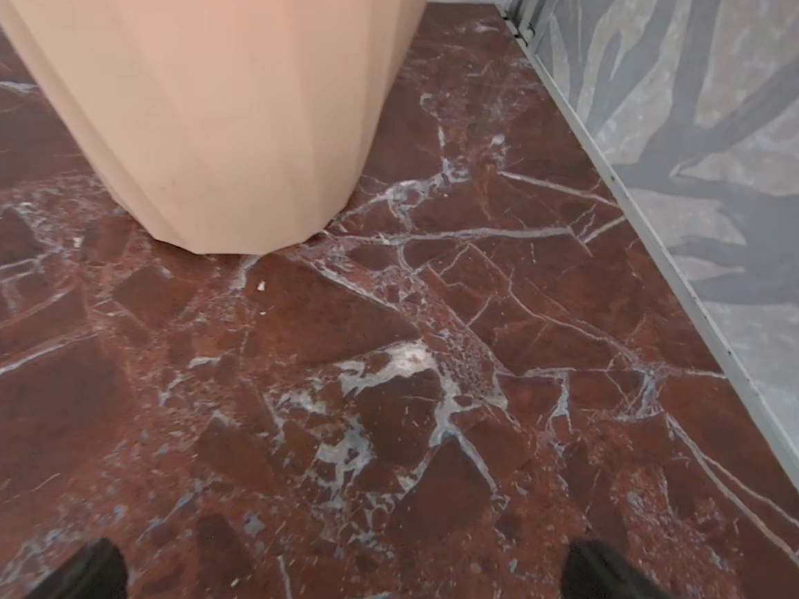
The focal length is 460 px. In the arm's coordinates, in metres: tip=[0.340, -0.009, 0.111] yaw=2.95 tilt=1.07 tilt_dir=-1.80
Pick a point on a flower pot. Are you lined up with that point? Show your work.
Flower pot: at (199, 55)
Where the gripper would land if lowered straight down: (324, 597)
Gap right in the image ≈ -0.049 m
Gap up in the image ≈ 0.127 m
Image right, in the arm's axes = (cos(yaw), sin(yaw)) = (cos(2.95), sin(2.95)) = (-0.982, 0.190)
Image up, in the arm's axes = (-sin(yaw), cos(yaw)) = (-0.190, -0.982)
Move = gap right × image right + gap up × image up = -0.049 × (-0.982, 0.190) + 0.127 × (-0.190, -0.982) = (0.024, -0.134) m
New position = tip + move = (0.340, -0.009) + (0.024, -0.134) = (0.364, -0.143) m
Length of the move = √(0.024² + (-0.134)²) = 0.136 m
Lined up (within 0.02 m)? 0.136 ≥ 0.02, so no
